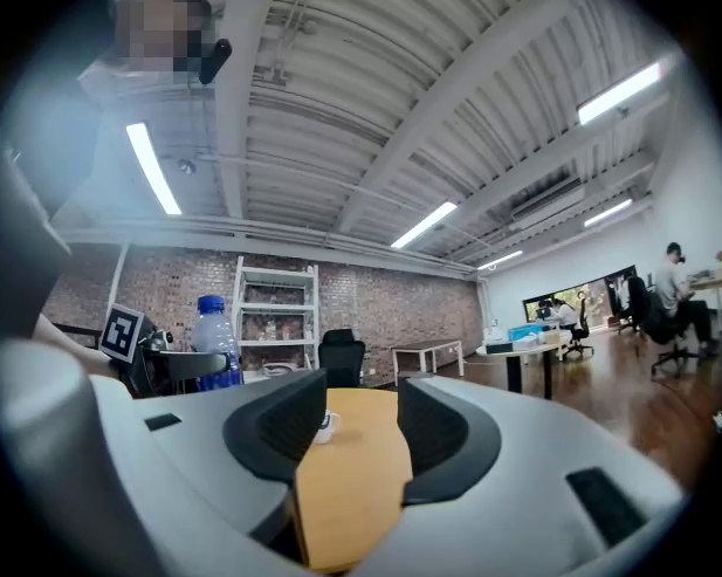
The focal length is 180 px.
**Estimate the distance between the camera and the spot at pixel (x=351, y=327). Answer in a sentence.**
Measured from the camera, the spot at pixel (x=351, y=327) is 2.95m away.

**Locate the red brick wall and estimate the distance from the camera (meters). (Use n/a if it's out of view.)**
(x=396, y=306), 3.53m

